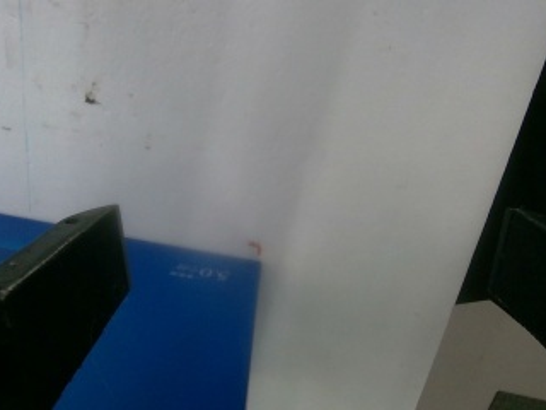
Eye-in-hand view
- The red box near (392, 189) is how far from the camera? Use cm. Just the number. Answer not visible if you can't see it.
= not visible
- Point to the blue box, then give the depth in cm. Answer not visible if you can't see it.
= (183, 342), 16.8cm
